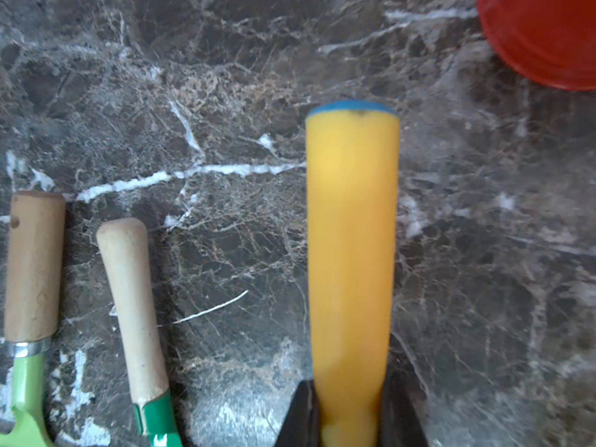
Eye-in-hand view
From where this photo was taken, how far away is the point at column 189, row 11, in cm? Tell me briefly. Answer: From the viewpoint of this photo, the point at column 189, row 11 is 19.1 cm away.
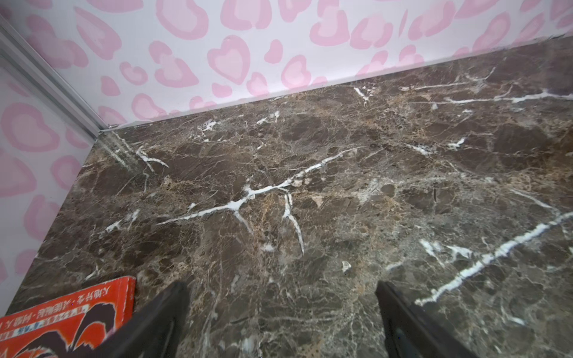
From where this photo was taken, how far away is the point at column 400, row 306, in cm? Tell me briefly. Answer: From the viewpoint of this photo, the point at column 400, row 306 is 7.6 cm away.
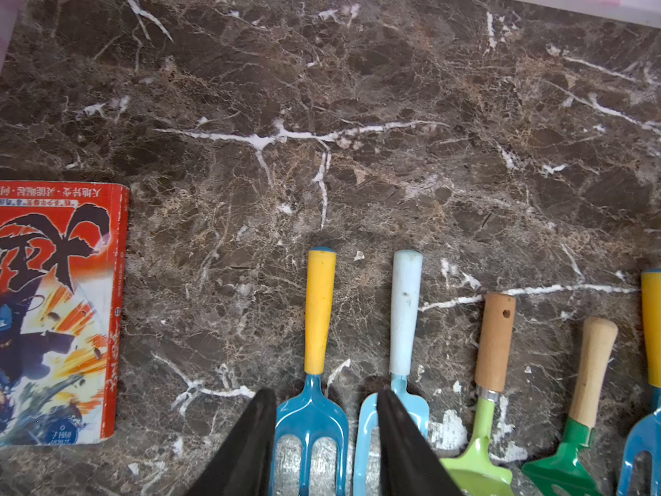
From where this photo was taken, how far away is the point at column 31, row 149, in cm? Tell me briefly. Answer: From the viewpoint of this photo, the point at column 31, row 149 is 25.6 cm away.
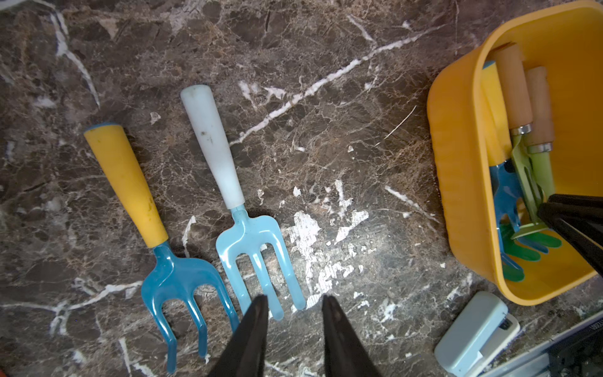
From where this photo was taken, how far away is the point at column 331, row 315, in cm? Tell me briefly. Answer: From the viewpoint of this photo, the point at column 331, row 315 is 8.0 cm away.
